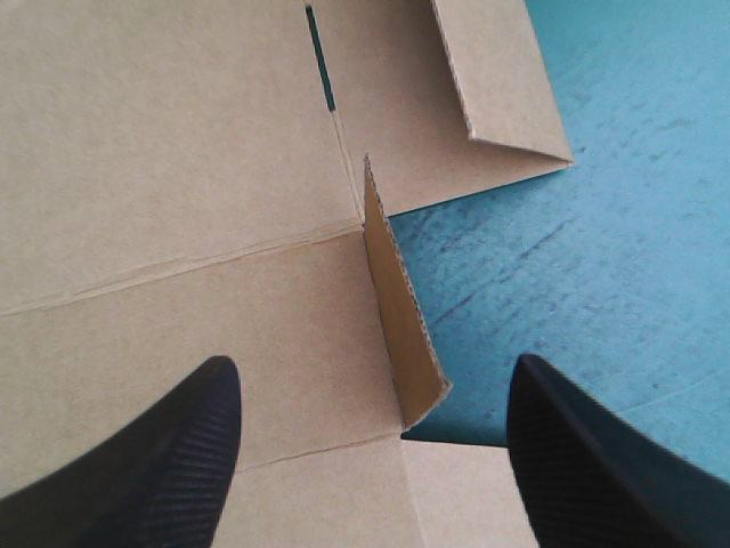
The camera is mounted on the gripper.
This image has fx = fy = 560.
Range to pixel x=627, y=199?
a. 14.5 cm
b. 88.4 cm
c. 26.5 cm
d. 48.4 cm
c
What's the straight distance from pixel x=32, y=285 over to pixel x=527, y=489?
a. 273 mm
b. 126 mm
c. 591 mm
a
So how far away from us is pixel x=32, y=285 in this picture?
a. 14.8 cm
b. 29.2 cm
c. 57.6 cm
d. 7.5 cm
b
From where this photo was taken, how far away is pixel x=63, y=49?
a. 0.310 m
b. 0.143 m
a
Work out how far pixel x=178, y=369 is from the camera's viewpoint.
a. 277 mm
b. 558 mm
a
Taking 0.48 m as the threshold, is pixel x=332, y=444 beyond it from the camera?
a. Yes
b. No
b
